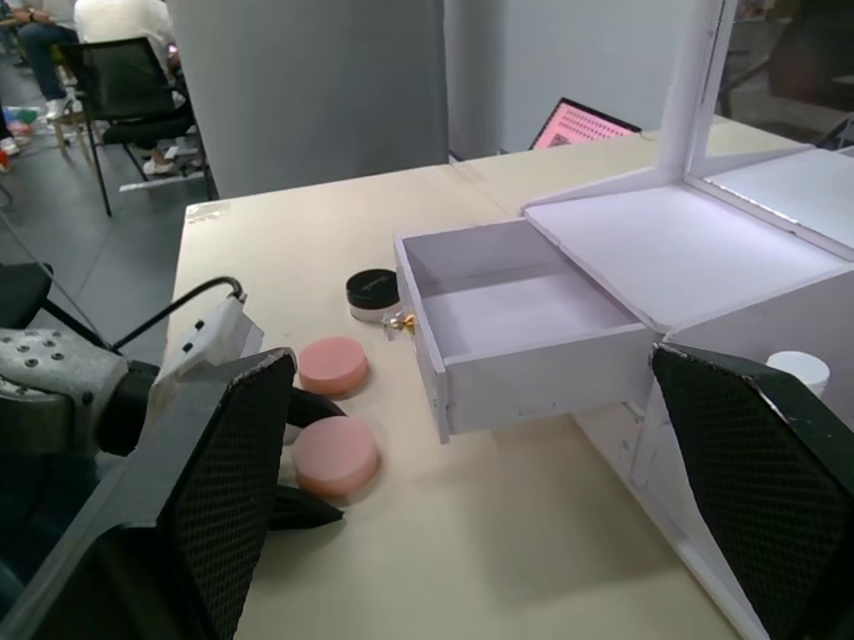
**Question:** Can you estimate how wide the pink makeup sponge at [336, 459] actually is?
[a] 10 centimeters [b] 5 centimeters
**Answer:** b

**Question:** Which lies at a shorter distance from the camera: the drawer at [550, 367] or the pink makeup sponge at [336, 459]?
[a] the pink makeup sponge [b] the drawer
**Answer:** b

